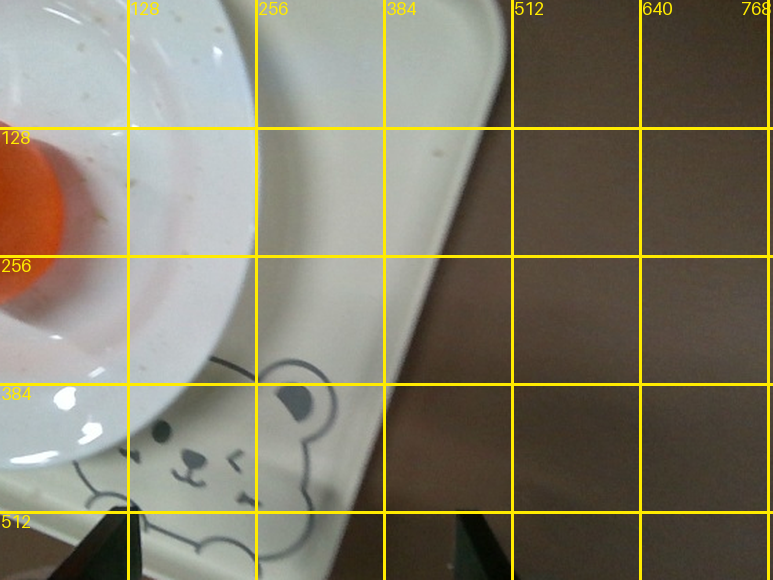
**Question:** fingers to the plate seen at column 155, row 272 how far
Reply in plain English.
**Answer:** Right now, the plate seen at column 155, row 272 is 11.7 cm from the gripper tips.

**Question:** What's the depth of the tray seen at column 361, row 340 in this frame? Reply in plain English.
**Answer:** The range from the camera to the tray seen at column 361, row 340 is 21.1 cm.

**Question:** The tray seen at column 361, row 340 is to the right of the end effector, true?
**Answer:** yes

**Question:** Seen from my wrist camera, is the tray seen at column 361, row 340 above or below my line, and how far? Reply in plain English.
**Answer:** Seen from the wrist camera, the tray seen at column 361, row 340 sits off the gripper axis vertically, at 4.9 cm up.

